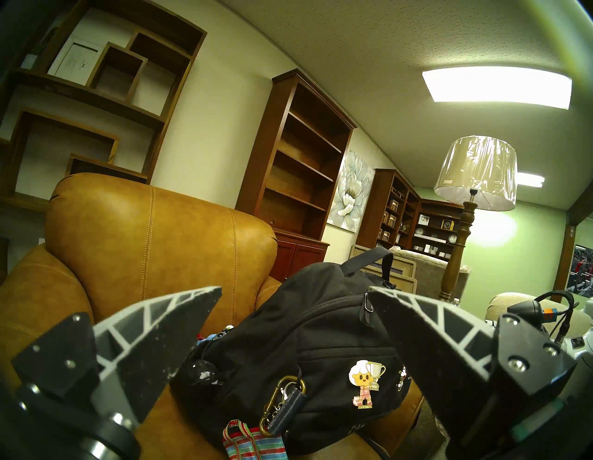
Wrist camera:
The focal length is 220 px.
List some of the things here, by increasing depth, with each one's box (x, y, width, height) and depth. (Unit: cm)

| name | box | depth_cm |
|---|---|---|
| cartoon character pin | [349, 360, 37, 49] | 24.3 |
| black backpack | [171, 247, 239, 208] | 26.1 |
| brown leather armchair | [0, 173, 422, 287] | 53.5 |
| table lamp | [434, 136, 83, 166] | 83.0 |
| wooden wall shelf | [65, 154, 82, 30] | 102.8 |
| wooden wall shelf | [86, 42, 62, 61] | 105.0 |
| brown wooden bookcase | [235, 69, 121, 212] | 228.3 |
| white flower painting | [327, 151, 48, 82] | 306.4 |
| brown wooden bookcase | [356, 169, 63, 80] | 360.3 |
| brown wooden bookcase | [406, 200, 57, 61] | 413.0 |

